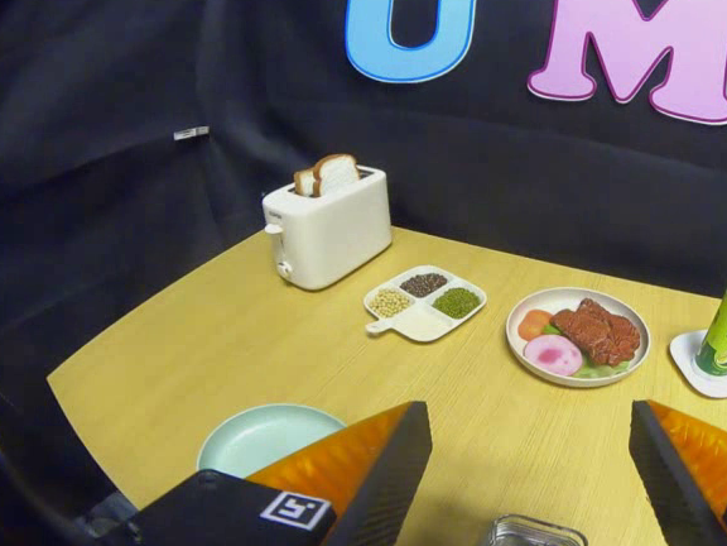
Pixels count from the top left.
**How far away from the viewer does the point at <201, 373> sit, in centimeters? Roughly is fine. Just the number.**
56

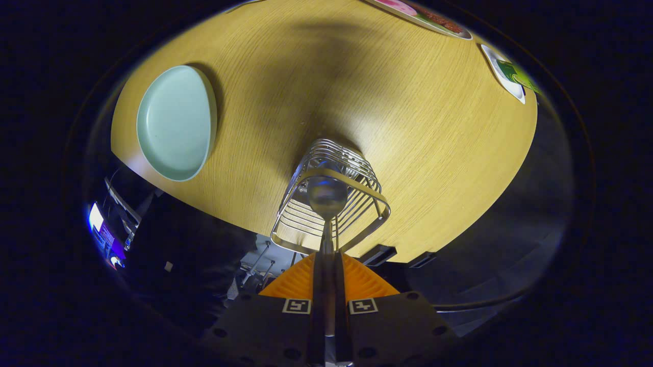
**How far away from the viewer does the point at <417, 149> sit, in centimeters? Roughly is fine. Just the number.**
19

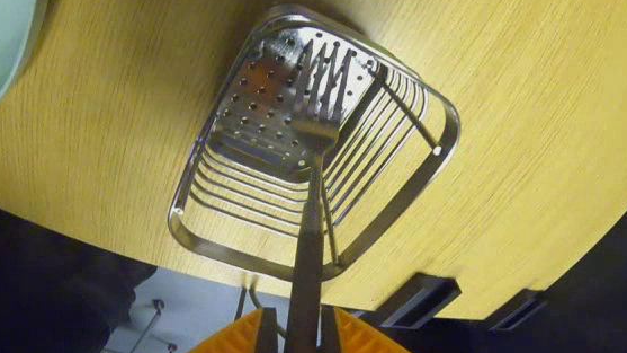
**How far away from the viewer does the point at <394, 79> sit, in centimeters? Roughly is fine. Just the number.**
20

